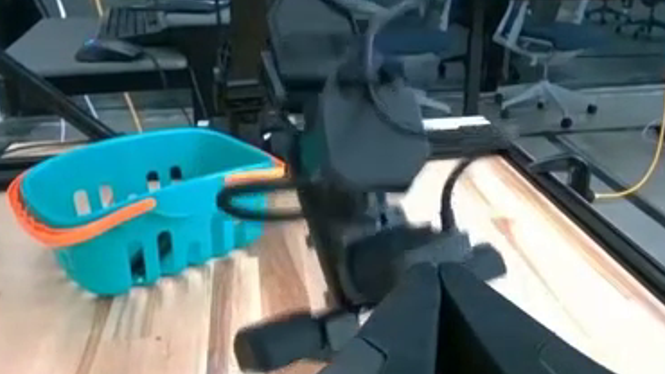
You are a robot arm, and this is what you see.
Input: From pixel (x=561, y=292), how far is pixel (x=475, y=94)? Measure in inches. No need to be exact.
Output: Roughly 108 inches.
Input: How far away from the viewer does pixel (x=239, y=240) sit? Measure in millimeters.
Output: Roughly 615 millimeters.
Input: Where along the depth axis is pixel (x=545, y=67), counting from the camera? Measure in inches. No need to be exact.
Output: Roughly 138 inches.
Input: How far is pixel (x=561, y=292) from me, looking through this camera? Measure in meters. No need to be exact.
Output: Roughly 0.54 meters.
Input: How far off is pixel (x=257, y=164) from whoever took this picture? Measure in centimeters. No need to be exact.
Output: Roughly 62 centimeters.
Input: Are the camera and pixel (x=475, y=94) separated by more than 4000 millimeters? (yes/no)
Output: No.
